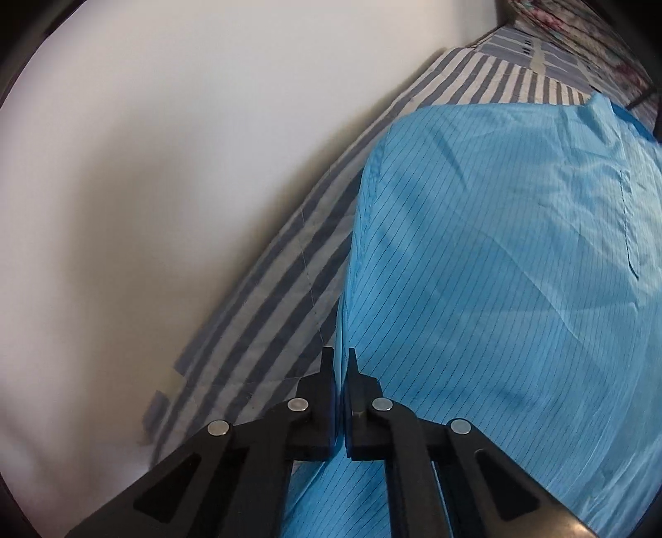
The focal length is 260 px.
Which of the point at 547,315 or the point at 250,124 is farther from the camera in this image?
the point at 250,124

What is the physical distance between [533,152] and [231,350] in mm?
301

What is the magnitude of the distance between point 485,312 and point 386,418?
96 mm

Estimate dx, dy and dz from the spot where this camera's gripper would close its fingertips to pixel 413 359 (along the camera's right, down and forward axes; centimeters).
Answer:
(4.1, 0.2, 0.3)

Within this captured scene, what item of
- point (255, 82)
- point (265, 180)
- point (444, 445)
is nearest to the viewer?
point (444, 445)

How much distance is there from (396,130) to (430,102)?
10.8 centimetres

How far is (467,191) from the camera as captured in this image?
0.517 feet

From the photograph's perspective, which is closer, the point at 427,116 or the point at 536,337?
the point at 536,337

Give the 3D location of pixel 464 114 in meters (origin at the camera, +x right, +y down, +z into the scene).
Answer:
(0.118, -0.159, 0.176)

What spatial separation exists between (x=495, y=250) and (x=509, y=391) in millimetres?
87

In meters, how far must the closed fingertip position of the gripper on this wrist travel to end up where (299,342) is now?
0.041

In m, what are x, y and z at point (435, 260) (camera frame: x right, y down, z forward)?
(0.060, -0.016, 0.148)

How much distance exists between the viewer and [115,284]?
15.7cm

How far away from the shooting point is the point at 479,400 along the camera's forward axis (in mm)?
115

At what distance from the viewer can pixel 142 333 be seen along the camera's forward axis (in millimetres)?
196

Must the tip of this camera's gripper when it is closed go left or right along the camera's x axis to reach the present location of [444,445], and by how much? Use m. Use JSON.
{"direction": "right", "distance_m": 0.032}

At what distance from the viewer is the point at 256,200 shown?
225 millimetres

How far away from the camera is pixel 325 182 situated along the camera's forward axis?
0.204 m

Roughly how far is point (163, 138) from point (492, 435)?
286 millimetres

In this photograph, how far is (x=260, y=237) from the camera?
0.216 metres

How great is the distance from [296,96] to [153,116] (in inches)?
5.38

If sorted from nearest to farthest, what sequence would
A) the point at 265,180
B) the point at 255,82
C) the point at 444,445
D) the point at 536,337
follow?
1. the point at 444,445
2. the point at 536,337
3. the point at 255,82
4. the point at 265,180

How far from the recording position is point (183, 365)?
18.3 centimetres

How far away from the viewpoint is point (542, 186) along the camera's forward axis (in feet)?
0.470

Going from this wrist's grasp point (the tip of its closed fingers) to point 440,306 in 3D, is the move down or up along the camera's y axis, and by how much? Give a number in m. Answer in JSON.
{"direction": "up", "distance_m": 0.026}

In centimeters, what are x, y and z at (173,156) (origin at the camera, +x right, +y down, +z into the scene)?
(-12.3, -10.0, 15.0)

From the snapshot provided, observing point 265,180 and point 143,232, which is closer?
point 143,232
